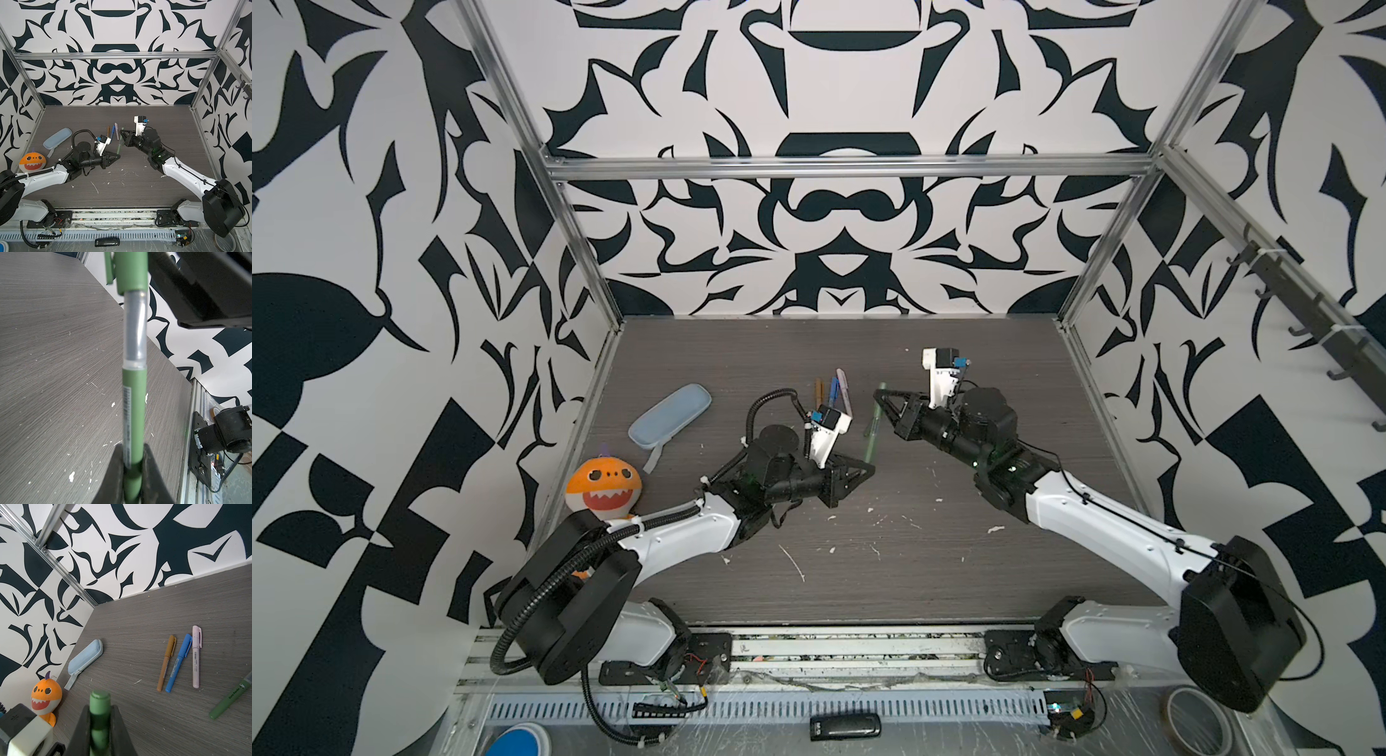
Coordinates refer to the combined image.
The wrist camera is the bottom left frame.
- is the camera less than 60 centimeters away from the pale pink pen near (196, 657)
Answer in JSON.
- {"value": true}
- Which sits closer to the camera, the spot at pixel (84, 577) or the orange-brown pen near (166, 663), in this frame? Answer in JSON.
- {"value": "orange-brown pen near (166, 663)"}
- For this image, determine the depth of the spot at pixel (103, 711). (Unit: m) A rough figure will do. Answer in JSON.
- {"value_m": 0.08}
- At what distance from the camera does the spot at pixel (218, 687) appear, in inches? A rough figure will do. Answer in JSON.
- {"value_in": 11}
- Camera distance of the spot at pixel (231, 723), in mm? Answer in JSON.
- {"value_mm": 256}
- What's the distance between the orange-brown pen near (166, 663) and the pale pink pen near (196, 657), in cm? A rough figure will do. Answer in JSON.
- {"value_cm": 7}
